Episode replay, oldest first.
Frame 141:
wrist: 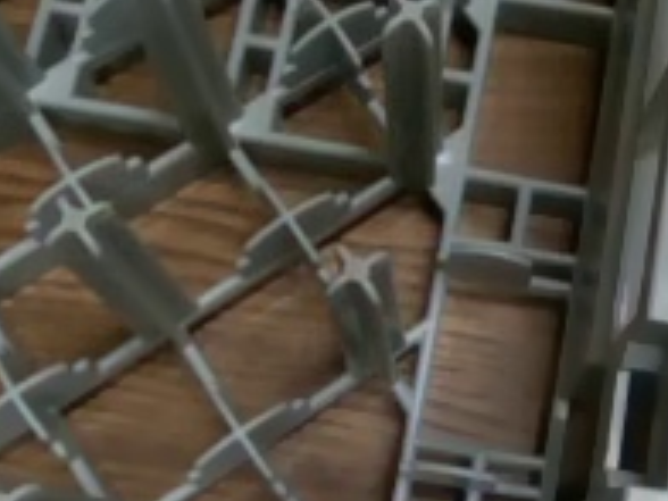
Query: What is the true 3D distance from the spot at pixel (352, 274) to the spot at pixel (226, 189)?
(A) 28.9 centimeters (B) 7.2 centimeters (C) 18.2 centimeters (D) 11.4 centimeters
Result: (D) 11.4 centimeters
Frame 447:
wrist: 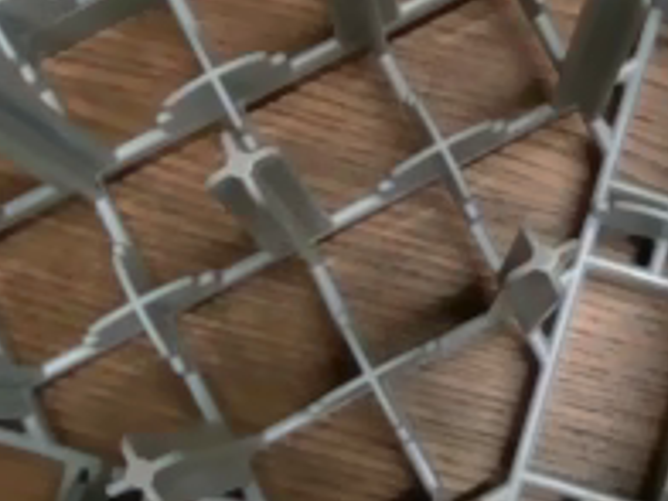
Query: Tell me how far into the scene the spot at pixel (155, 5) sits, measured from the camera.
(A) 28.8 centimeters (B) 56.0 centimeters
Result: (A) 28.8 centimeters
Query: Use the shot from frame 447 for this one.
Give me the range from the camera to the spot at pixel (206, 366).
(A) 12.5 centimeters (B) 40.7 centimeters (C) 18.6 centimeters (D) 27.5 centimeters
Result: (D) 27.5 centimeters
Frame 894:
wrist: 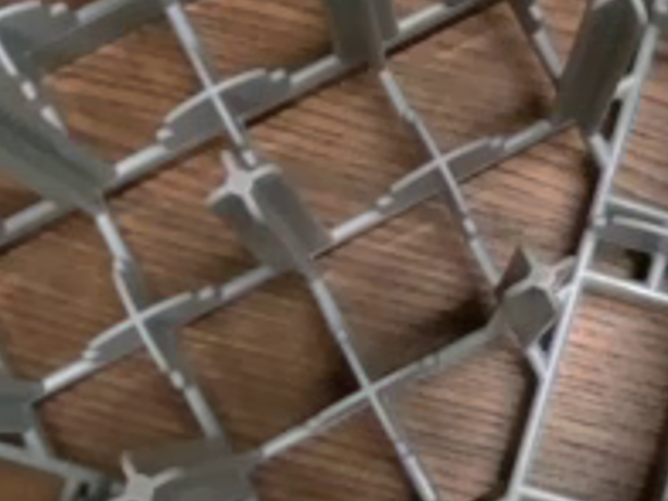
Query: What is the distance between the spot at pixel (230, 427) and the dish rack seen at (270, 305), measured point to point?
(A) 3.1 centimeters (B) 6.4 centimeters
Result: (A) 3.1 centimeters
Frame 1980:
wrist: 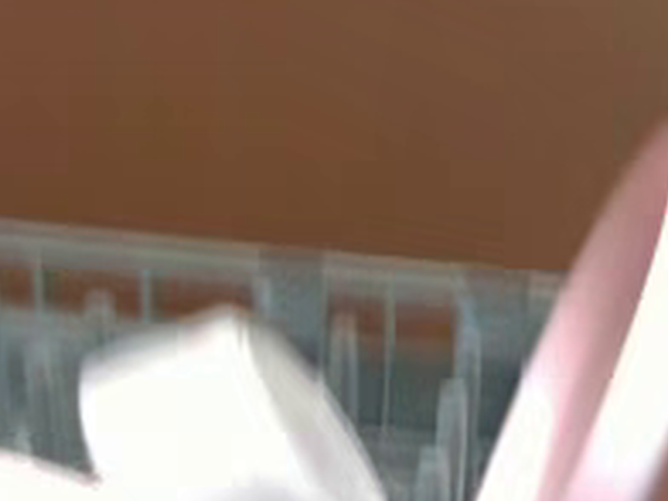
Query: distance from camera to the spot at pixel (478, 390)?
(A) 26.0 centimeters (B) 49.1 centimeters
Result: (B) 49.1 centimeters
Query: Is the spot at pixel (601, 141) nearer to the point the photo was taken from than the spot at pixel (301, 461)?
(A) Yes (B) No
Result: (B) No
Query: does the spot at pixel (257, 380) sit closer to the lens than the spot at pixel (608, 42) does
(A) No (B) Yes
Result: (B) Yes
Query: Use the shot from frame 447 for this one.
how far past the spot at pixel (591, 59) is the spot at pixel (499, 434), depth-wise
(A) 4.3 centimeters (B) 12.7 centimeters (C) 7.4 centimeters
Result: (A) 4.3 centimeters
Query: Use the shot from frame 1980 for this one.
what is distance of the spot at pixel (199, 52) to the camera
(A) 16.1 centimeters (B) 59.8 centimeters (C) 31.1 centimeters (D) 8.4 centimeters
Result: (B) 59.8 centimeters
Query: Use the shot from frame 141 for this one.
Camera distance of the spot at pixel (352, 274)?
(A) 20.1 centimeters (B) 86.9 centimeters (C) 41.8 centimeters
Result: (A) 20.1 centimeters
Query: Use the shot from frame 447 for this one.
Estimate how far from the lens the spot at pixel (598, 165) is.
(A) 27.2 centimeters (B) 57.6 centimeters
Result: (A) 27.2 centimeters
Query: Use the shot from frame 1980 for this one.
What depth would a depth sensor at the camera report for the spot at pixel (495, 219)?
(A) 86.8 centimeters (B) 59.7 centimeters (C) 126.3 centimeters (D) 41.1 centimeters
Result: (B) 59.7 centimeters
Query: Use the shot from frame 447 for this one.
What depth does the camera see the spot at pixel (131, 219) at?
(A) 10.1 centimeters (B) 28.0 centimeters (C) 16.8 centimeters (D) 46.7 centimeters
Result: (B) 28.0 centimeters
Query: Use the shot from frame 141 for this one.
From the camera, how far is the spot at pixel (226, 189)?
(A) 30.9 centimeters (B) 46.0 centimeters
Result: (A) 30.9 centimeters
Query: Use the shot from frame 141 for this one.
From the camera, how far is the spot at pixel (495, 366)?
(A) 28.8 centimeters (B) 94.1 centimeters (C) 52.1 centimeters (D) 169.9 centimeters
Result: (A) 28.8 centimeters
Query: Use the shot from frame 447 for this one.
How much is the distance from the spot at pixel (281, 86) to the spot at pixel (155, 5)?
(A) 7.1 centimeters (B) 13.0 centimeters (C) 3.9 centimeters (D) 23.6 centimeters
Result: (C) 3.9 centimeters
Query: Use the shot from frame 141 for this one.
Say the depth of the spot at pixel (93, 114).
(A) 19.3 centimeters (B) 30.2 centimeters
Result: (B) 30.2 centimeters
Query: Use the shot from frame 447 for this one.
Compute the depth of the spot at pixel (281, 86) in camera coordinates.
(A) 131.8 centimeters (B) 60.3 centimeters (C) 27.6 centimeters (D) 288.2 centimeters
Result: (C) 27.6 centimeters
